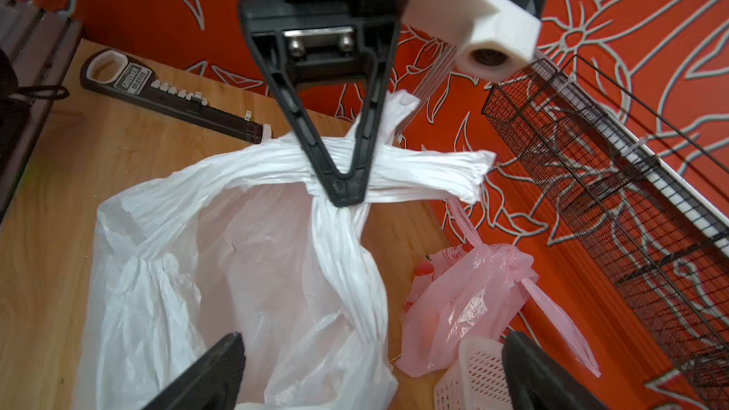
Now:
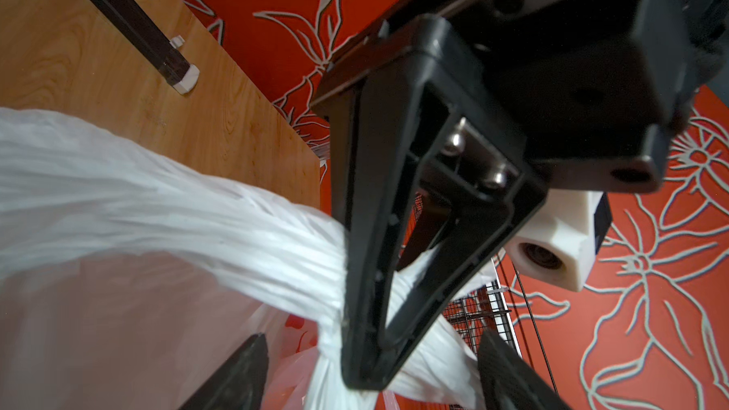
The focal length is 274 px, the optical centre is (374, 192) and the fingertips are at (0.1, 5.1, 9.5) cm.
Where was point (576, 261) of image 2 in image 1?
[496, 41]
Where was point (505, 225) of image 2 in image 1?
[376, 63]
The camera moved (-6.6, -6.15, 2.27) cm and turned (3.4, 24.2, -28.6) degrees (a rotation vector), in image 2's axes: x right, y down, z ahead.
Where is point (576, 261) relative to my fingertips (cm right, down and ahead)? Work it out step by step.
Same point in image 1: (496, 41)
Lens distortion: small
With the camera's turn undone = (496, 41) rotated by (-3.4, -24.2, 28.6) degrees = (420, 117)
Parallax in x = 420 - 576 = -156 px
Pixels from centre = 420 - 374 = 46 px
Depth = (focal length * move right - pixels from centre * move ahead) / parallax = (274 * (-6.6) - 46 * 2.27) / (-156) = (-1808.4 - 104.42) / (-156) = -1912.82 / (-156) = 12.3 cm
Right of the camera ~ 9.1 cm
Down from the camera ~ 2.9 cm
From the fingertips = (right, down, depth) - fingertips = (9.1, 2.9, 12.3) - (0.1, 5.1, 9.5) = (9.0, -2.2, 2.8) cm
Between the fingers? no
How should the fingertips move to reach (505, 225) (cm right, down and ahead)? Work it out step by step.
Same point in image 1: (376, 63)
Lens distortion: small
With the camera's turn undone = (376, 63) rotated by (-3.4, -24.2, 28.6) degrees = (322, 66)
Parallax in x = 322 - 505 = -183 px
Pixels from centre = 322 - 374 = -52 px
Depth = (focal length * move right - pixels from centre * move ahead) / parallax = (274 * (-6.6) - (-52) * 2.27) / (-183) = (-1808.4 - (-118.04)) / (-183) = -1690.36 / (-183) = 9.2 cm
Right of the camera = (x - centre x) * depth / focal length = (505 - 374) * 9.2 / 274 = 4.4 cm
Down from the camera = (y - centre y) * depth / focal length = (225 - 192) * 9.2 / 274 = 1.1 cm
From the fingertips = (right, down, depth) - fingertips = (4.4, 1.1, 9.2) - (0.1, 5.1, 9.5) = (4.3, -4.0, -0.3) cm
Between the fingers? no
